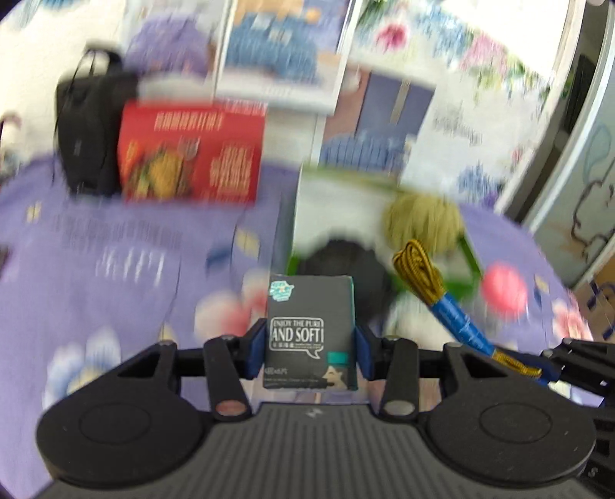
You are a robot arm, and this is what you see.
**Question:** Which is less likely to get stuck when fed through a small hole, the red cracker box @ (201, 151) or the dark tissue pack?
(a) the red cracker box
(b) the dark tissue pack
**Answer:** b

**Question:** For the sentence 'the red cracker box @ (201, 151) is ___ than the dark tissue pack', which word would give a correct statement, smaller or bigger?
(a) bigger
(b) smaller
**Answer:** a

**Question:** If I add a logo on one half, which half makes it overlap the red cracker box @ (201, 151), left or right?
(a) left
(b) right
**Answer:** a

